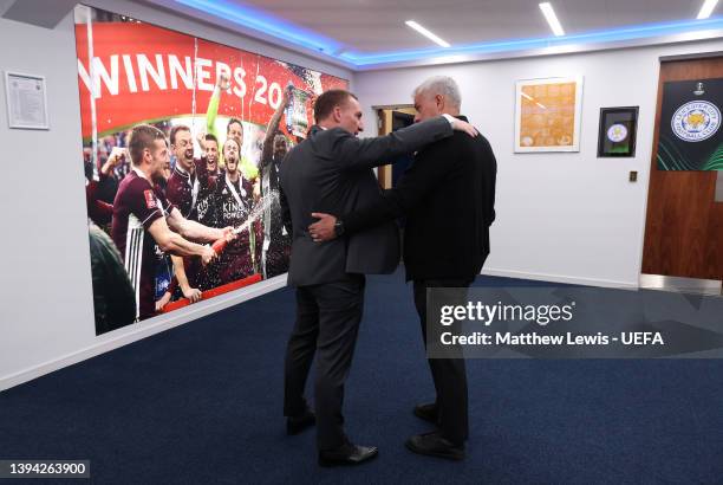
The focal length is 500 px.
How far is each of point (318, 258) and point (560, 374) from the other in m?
1.92

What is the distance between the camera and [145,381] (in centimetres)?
294

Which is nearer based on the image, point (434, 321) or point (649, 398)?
point (434, 321)

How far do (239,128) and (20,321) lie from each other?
230cm

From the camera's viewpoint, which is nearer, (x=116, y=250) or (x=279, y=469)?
(x=279, y=469)

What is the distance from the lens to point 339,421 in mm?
2055

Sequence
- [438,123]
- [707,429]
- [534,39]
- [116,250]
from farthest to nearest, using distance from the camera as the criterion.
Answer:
1. [534,39]
2. [116,250]
3. [707,429]
4. [438,123]

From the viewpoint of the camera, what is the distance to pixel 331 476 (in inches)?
80.7

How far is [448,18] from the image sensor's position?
4277 millimetres

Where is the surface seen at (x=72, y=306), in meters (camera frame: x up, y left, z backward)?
(-0.41, 1.84, -3.17)

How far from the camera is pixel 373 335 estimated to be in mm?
3721

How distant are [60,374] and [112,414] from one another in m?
0.74

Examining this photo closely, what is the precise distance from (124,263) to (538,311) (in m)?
3.38

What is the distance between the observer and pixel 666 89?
15.9 feet

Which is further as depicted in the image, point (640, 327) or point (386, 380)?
point (640, 327)

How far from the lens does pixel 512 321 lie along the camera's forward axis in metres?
4.12

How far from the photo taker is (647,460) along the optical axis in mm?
2158

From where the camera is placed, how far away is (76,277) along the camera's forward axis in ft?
10.4

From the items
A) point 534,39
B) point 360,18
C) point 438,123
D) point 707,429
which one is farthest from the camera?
point 534,39

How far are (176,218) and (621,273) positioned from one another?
4.31m

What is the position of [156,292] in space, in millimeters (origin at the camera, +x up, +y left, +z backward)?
(-376, 1534, -3723)

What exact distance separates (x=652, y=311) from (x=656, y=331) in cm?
57

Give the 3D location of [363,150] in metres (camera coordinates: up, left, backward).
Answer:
(0.34, -0.01, -1.85)
